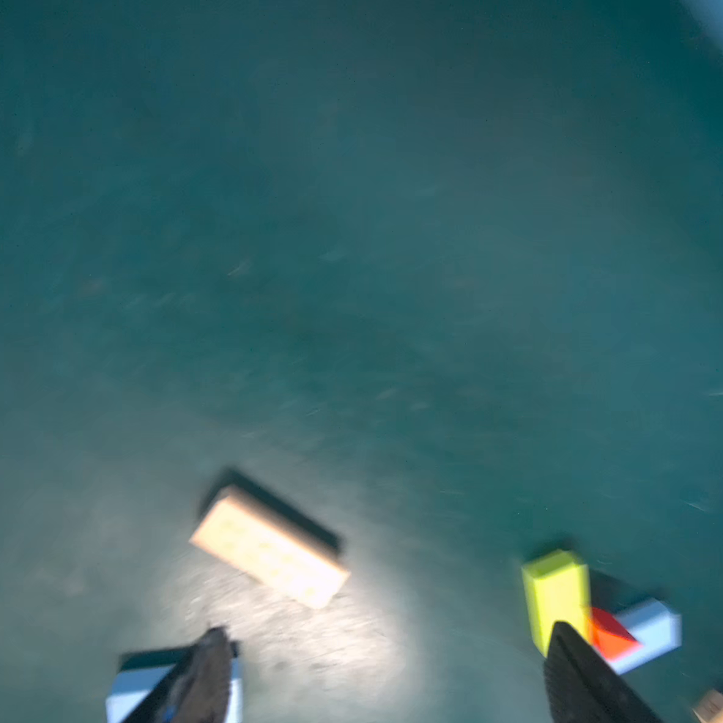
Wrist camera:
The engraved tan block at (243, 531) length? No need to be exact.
The overall length of the engraved tan block at (243, 531) works out to 8 cm.
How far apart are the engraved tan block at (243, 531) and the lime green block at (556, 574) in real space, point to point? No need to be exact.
The direct distance between the engraved tan block at (243, 531) and the lime green block at (556, 574) works out to 19 cm.
